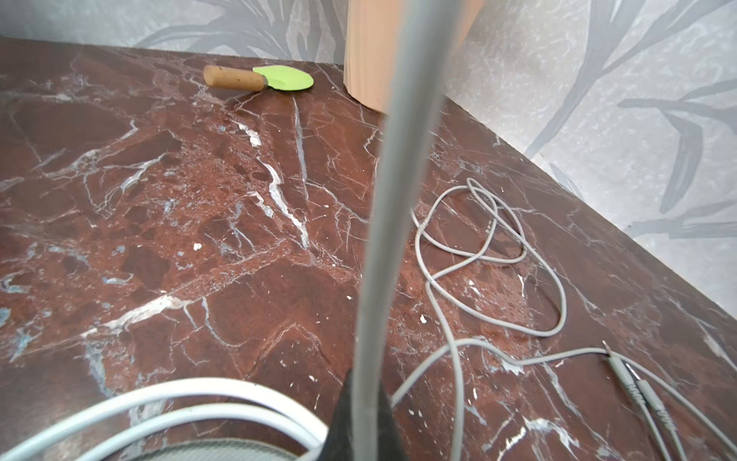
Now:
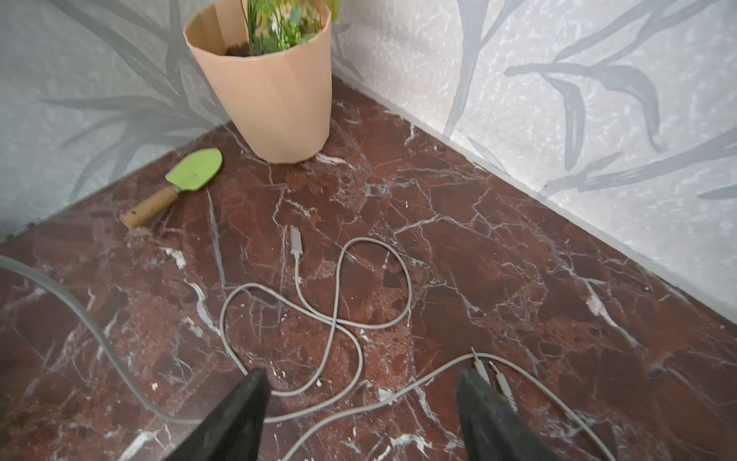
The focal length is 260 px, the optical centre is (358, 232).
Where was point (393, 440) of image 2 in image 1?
[527, 422]
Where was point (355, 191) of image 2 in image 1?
[449, 160]
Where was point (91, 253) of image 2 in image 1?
[145, 92]
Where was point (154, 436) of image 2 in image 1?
[184, 306]
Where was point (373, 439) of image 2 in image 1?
[501, 411]
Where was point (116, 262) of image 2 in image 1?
[174, 111]
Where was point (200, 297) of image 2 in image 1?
[275, 179]
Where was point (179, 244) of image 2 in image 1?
[255, 126]
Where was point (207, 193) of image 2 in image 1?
[293, 101]
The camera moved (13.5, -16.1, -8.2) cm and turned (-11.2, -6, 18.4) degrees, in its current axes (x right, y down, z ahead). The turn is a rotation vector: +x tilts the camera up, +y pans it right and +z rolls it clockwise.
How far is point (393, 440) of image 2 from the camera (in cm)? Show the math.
In image 1: (527, 422)
Lens distortion: small, but non-square pixels can throw off triangulation
Depth by eye ≈ 27.1 cm
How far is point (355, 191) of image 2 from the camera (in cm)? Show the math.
In image 1: (449, 160)
Lens distortion: small
Without the rotation = (449, 160) rotated by (11.2, 6, -18.4) degrees = (450, 64)
Disparity in y = 64 - 191 = -127 px
Pixels from centre = 64 - 232 = -168 px
Depth = (focal length · move down - pixels from centre · move ahead) / disparity = (260 · (-16.1) - (-168) · (-8.2)) / (-127) = (-4186 - 1377.6) / (-127) = -5563.6 / (-127) = 43.8 cm
